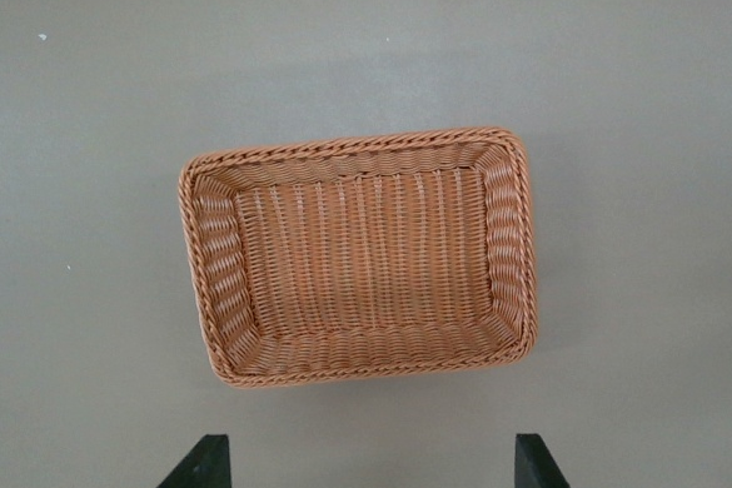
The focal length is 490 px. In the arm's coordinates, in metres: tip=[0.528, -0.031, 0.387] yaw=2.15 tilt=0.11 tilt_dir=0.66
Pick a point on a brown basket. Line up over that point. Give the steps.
Brown basket: pixel (207, 270)
Going straight down, the gripper lands at: (391, 249)
Offset right in the image ~ -0.182 m
Offset up in the image ~ -0.006 m
Image right, in the arm's axes = (cos(yaw), sin(yaw)) = (cos(2.15), sin(2.15)) = (-0.547, 0.837)
Image up, in the arm's axes = (-sin(yaw), cos(yaw)) = (-0.837, -0.547)
Move = offset right * image right + offset up * image up = -0.182 * (-0.547, 0.837) + (-0.006) * (-0.837, -0.547) = (0.105, -0.149) m
Goal = tip + move = (0.528, -0.031) + (0.105, -0.149) = (0.633, -0.180) m
Length of the move = sqrt(0.105**2 + (-0.149)**2) = 0.182 m
Lined up before moving (within 0.02 m)? 0.182 >= 0.02, so no
